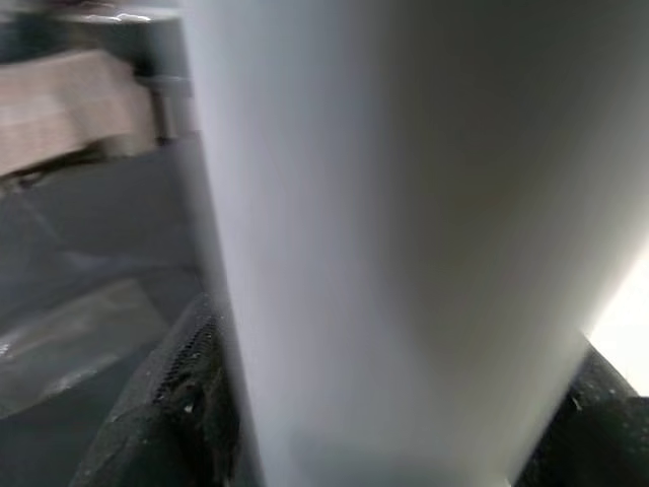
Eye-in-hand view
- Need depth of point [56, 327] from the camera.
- 27.7cm
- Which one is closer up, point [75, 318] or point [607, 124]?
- point [607, 124]
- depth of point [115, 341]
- 26.5cm
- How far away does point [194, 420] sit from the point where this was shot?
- 6.1cm
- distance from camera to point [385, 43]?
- 4.1cm
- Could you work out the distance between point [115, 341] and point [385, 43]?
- 27.7cm
